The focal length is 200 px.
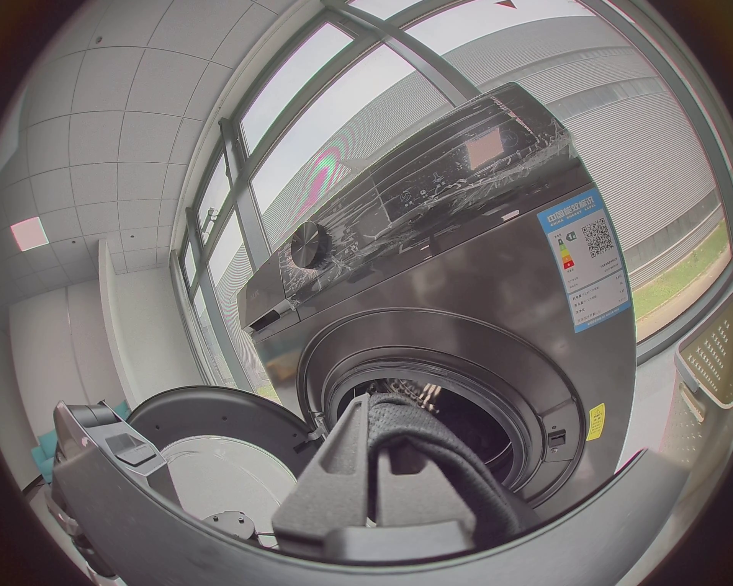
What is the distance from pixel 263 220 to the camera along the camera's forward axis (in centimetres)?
136.8

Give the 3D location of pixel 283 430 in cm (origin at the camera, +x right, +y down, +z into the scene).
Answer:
(-14.7, 24.4, 29.4)

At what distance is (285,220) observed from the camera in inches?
48.19

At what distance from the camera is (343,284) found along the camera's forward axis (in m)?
0.230

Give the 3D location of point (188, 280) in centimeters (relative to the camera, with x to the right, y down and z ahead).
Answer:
(-303.5, -21.3, 270.1)

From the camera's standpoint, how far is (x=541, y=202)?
0.394 ft

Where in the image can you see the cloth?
[444, 449]

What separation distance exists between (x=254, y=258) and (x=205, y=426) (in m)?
1.214

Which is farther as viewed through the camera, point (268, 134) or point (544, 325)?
point (268, 134)

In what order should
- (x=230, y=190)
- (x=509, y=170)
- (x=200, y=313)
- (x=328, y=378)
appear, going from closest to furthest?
1. (x=509, y=170)
2. (x=328, y=378)
3. (x=230, y=190)
4. (x=200, y=313)

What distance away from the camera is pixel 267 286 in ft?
1.033

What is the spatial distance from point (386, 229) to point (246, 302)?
1.100 ft

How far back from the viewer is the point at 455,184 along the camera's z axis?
0.483 feet

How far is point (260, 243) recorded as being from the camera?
4.282 feet

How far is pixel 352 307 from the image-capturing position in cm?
23.4

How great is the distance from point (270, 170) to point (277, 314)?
1.437m

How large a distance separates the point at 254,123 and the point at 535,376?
2.187 m

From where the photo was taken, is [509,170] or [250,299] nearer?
[509,170]
